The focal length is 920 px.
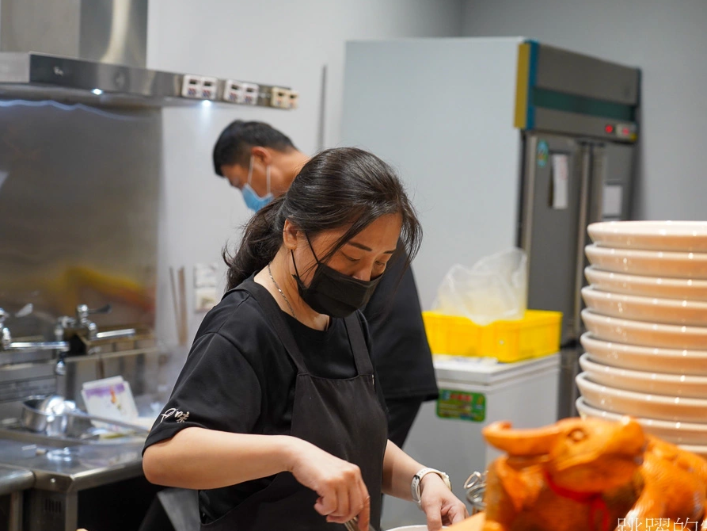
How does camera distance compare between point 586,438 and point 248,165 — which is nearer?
point 586,438

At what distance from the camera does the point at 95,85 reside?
8.01 ft

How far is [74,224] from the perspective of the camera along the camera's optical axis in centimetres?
318

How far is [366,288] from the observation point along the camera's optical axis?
1535 mm

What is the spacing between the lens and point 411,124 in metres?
4.16

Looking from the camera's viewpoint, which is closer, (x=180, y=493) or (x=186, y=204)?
(x=180, y=493)

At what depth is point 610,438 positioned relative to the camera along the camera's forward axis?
75 cm

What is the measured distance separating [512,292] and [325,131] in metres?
1.29

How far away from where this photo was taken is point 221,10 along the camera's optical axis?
3762 millimetres

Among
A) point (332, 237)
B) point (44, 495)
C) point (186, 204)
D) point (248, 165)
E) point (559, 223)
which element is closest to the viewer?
point (332, 237)

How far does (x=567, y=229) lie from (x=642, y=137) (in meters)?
1.10

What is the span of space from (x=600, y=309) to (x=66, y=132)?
2.42 m

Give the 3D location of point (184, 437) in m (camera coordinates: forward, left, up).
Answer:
(1.31, 0.24, -0.24)

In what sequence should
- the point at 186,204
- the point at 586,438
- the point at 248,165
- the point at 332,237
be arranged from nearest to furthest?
the point at 586,438 < the point at 332,237 < the point at 248,165 < the point at 186,204

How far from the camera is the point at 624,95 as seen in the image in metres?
5.00

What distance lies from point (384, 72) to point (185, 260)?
1.30 meters

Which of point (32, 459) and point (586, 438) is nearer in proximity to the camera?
point (586, 438)

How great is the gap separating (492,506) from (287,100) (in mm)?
2503

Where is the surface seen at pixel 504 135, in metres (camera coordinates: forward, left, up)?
(3.96, -0.65, 0.56)

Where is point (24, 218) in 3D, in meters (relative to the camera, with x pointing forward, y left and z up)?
(2.99, 1.08, 0.15)

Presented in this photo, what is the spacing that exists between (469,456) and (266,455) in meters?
2.33

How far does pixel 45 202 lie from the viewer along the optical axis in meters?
3.07

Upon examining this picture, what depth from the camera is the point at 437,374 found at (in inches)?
135
